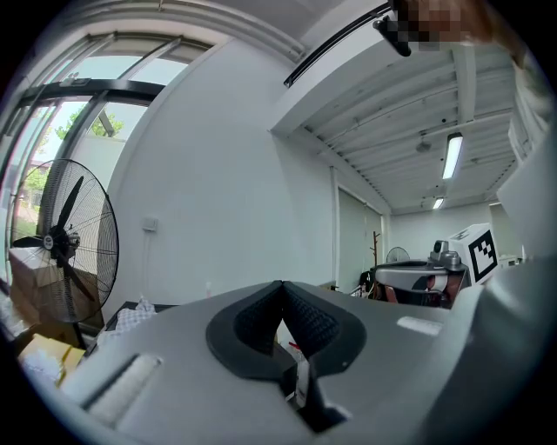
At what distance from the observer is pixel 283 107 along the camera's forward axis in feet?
3.586

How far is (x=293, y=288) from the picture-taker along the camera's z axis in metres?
0.094

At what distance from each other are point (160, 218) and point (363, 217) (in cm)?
360.0

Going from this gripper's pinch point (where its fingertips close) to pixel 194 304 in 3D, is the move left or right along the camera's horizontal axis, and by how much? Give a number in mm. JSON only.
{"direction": "left", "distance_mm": 62}

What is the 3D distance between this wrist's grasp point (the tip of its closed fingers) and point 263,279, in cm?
102.2

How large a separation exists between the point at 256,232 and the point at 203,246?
41.1 cm

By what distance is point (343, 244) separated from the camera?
2145 millimetres

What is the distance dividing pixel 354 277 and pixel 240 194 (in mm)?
2687

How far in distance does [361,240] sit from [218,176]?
3.042 metres

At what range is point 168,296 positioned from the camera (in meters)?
0.608

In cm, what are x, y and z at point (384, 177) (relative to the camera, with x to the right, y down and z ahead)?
(224.6, -90.1, 233.9)

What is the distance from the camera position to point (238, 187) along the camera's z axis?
3.252 feet

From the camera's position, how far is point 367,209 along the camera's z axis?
3.241 m

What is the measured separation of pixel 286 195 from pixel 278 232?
14.78 inches

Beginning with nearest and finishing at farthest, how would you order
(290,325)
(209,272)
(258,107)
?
1. (290,325)
2. (209,272)
3. (258,107)

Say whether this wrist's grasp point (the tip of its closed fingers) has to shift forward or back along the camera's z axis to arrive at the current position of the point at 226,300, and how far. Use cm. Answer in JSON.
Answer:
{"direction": "back", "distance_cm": 3.5}

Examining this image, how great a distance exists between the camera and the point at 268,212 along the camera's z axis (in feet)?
3.702

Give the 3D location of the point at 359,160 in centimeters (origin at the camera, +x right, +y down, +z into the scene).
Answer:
(138.7, -103.2, 197.8)

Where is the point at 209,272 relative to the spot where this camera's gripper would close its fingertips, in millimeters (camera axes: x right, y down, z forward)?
(-489, 309, 680)

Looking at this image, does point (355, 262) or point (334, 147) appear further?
point (355, 262)

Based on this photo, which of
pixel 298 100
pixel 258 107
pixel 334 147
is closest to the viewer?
pixel 298 100

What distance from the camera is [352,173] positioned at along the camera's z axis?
2.229m

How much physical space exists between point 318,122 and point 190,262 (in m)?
1.941

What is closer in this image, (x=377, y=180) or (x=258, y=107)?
(x=258, y=107)

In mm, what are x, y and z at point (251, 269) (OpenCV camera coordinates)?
(-228, 395, 969)

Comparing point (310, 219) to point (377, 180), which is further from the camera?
point (377, 180)

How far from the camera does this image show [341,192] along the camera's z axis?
2.359 metres
